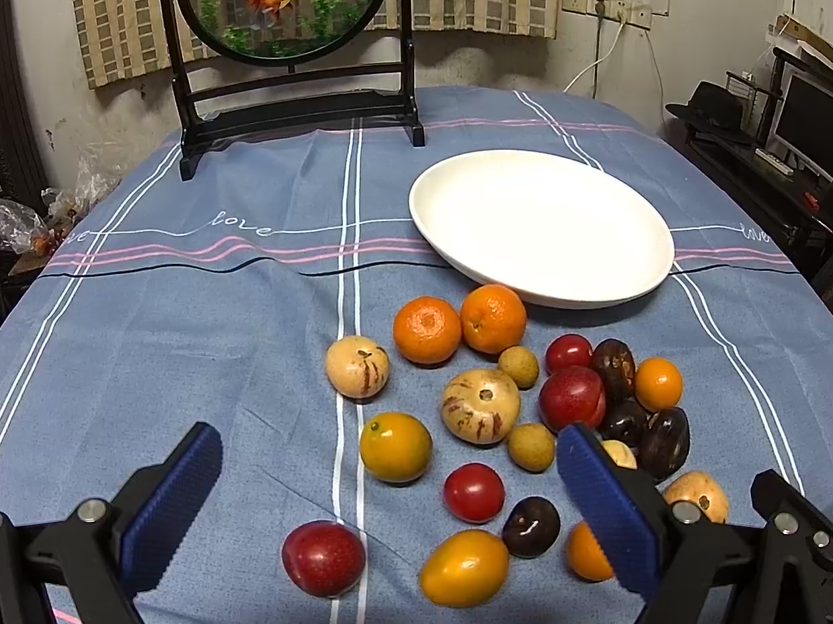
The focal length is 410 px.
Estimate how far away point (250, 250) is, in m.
0.360
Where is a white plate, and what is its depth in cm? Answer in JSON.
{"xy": [549, 227], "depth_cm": 38.0}
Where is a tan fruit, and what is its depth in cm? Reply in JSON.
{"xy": [479, 403], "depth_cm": 21.8}
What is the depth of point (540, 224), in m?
0.385
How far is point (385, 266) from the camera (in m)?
0.344
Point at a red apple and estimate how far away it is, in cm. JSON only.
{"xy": [321, 551], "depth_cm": 15.6}
